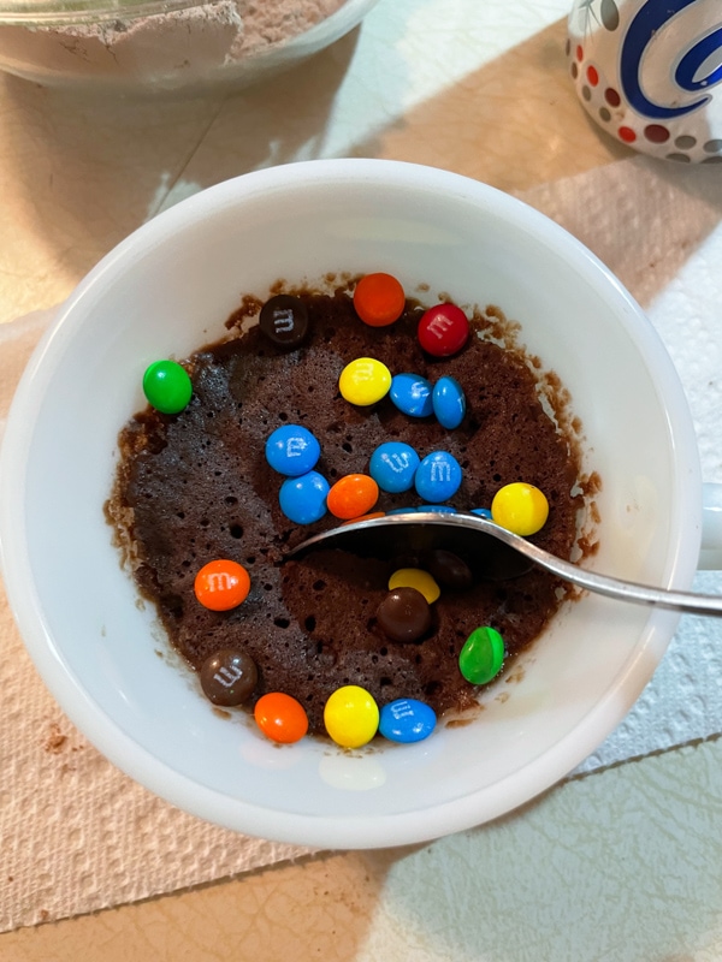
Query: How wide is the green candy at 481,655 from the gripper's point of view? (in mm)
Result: About 12 mm.
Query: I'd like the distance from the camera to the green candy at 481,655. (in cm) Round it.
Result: About 24 cm.
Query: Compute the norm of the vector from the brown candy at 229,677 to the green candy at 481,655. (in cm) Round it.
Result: About 5 cm.
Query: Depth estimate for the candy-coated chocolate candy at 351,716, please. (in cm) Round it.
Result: About 25 cm.
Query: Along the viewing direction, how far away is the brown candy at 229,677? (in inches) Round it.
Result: About 10 in.
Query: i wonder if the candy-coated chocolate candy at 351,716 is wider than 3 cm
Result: No.
